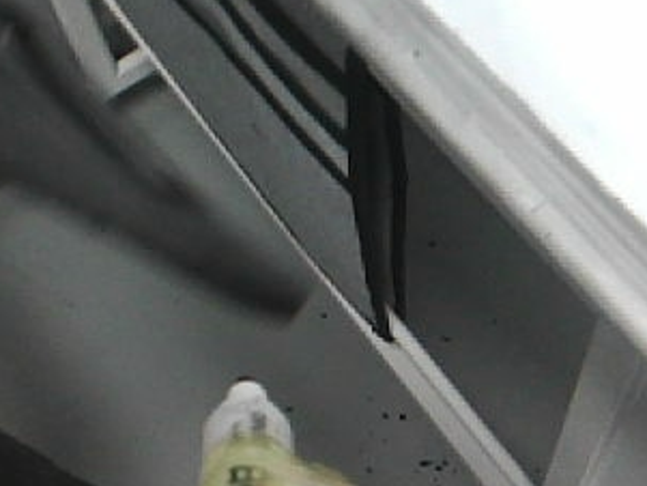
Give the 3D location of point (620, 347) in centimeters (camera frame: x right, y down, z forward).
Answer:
(6.8, 2.4, 24.7)

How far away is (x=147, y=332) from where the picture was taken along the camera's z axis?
122.7 centimetres

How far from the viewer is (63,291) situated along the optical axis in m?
1.265

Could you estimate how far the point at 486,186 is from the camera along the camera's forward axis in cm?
26.1

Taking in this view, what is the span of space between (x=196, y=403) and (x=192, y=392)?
0.014 metres

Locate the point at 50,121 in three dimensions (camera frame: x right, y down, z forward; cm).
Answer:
(-3.9, -1.7, 15.2)

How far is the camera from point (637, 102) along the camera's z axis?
24.1cm

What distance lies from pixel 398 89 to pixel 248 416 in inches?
6.46

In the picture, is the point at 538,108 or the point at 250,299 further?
the point at 538,108

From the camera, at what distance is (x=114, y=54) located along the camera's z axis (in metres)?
1.313

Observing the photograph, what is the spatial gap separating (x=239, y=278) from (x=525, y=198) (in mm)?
112

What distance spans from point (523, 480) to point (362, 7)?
380 millimetres

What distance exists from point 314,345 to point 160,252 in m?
1.046

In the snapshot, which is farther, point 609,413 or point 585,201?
point 609,413

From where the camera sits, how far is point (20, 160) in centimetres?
15.2

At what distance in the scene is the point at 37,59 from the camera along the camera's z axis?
0.155 meters

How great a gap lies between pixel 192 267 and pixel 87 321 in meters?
1.117

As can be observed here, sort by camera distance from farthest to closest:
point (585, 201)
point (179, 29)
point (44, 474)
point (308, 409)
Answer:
point (308, 409), point (179, 29), point (585, 201), point (44, 474)

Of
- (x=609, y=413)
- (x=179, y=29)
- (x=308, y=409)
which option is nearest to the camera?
(x=609, y=413)

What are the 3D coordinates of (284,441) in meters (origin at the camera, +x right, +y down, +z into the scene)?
(-0.005, 0.024, 0.127)

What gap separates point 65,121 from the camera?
5.99 inches

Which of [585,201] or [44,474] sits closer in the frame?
[44,474]

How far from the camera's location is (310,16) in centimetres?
30.7
